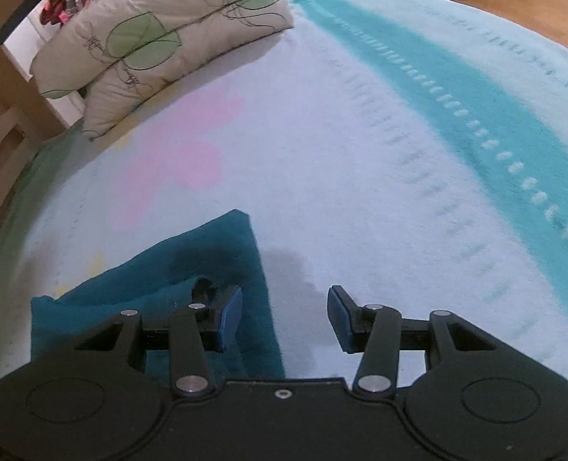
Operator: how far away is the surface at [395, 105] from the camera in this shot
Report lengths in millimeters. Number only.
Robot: 285
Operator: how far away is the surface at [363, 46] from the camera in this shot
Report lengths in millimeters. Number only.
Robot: 383
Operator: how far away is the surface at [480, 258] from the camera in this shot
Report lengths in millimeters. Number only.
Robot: 173
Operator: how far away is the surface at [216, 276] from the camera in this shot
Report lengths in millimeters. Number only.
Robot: 212
